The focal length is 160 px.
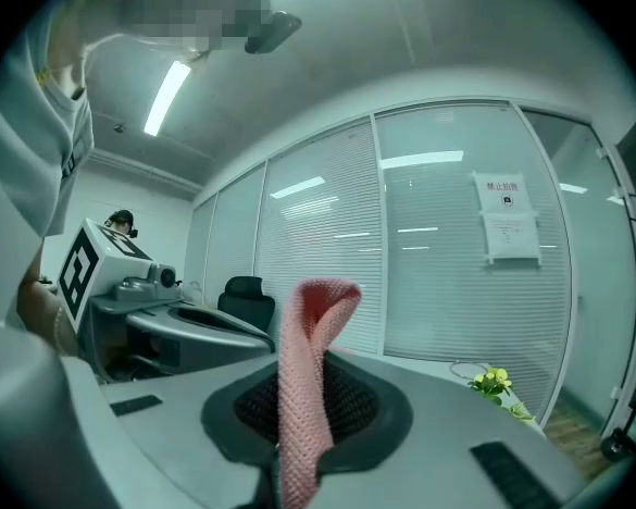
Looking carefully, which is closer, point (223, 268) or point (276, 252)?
point (276, 252)

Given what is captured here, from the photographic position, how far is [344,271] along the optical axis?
943 millimetres

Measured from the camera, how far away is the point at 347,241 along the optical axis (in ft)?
3.156

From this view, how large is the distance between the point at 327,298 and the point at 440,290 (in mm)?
828

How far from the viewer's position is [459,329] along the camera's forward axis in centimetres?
59.0

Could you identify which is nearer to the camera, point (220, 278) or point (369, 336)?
point (369, 336)

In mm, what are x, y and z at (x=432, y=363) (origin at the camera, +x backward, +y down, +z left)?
(-570, 487, -524)

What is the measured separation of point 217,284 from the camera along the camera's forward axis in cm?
167.4

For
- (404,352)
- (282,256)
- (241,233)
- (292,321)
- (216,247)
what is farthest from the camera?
(216,247)

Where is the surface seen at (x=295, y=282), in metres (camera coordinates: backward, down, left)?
(-1.109, 0.190, 0.157)

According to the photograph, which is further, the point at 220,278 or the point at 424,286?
the point at 220,278

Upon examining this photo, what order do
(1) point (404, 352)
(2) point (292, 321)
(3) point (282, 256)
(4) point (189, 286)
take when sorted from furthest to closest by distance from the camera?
(4) point (189, 286) > (3) point (282, 256) > (1) point (404, 352) > (2) point (292, 321)

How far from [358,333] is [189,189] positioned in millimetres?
3411

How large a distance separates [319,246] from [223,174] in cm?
201.6

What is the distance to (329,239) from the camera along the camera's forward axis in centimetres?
102.5

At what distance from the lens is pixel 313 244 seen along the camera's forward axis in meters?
1.081

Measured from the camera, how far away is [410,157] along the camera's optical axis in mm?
837

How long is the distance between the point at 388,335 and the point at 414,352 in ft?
0.526

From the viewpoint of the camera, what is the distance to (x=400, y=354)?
0.705 m

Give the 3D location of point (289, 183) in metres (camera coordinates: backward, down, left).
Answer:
(-1.300, -0.592, 0.231)

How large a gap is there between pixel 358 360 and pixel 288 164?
5.126ft

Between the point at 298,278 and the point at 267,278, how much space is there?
30.2cm

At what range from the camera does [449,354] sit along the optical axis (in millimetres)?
584
